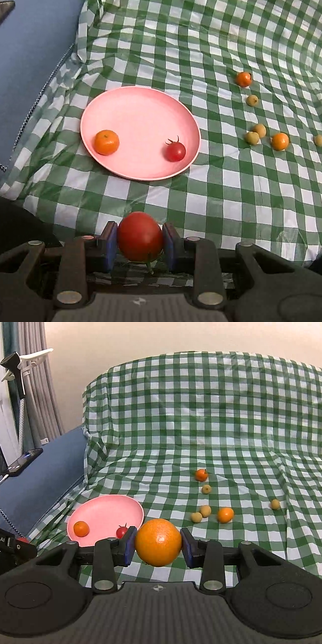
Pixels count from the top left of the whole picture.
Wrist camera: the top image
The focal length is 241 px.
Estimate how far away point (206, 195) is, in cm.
36.2
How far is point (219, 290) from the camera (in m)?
0.062
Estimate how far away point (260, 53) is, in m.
0.605
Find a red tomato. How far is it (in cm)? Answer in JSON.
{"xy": [140, 236], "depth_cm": 12.3}
